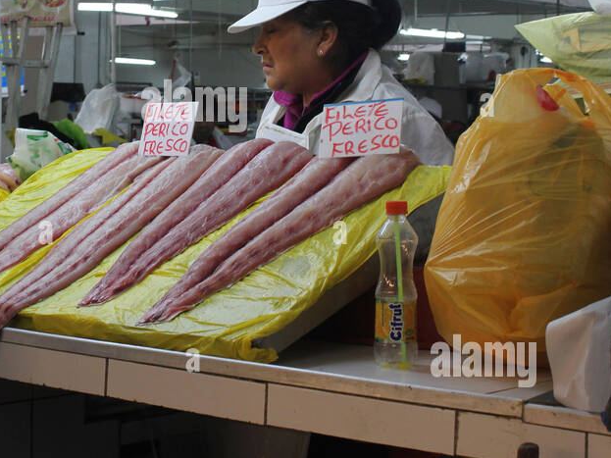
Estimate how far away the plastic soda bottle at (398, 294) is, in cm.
235.9
